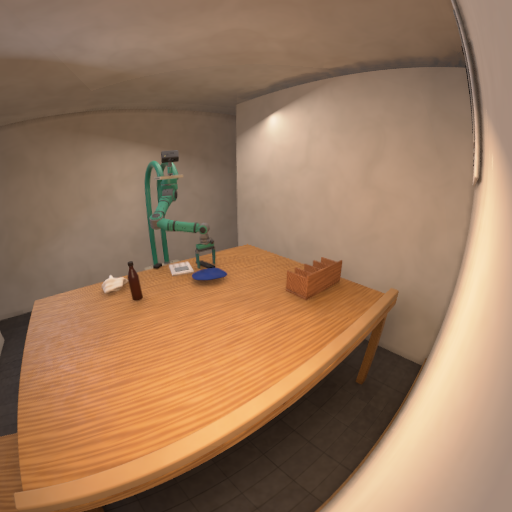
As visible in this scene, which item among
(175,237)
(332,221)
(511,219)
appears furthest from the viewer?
(175,237)

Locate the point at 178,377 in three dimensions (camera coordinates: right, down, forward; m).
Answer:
(-0.280, 0.440, 0.778)

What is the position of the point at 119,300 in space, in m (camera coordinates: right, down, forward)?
(-0.809, 0.264, 1.275)

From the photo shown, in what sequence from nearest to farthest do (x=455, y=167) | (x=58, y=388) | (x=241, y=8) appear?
(x=58, y=388) < (x=241, y=8) < (x=455, y=167)

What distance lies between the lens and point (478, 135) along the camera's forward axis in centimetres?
31.7

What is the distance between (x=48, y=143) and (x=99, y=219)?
121.7cm

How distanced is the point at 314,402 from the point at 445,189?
169.3 centimetres

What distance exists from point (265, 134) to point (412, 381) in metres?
2.71

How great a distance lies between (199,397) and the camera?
69.8 centimetres

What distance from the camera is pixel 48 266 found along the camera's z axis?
229.4 cm

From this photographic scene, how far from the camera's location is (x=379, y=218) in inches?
67.17

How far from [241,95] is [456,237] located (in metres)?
2.65

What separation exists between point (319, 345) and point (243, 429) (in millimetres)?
499

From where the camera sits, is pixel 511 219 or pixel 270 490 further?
pixel 270 490

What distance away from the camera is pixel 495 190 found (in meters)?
0.12

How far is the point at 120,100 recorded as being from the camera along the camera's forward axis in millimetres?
2071

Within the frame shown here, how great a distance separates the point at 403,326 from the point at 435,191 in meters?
1.09

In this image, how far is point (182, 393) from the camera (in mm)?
708

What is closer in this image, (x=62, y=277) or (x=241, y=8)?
(x=241, y=8)

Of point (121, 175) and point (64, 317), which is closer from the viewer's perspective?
point (64, 317)

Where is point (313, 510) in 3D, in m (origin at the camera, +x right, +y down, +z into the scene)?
(0.282, 1.250, 0.702)

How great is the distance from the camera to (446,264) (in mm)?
1351

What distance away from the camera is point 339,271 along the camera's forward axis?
1.48 m
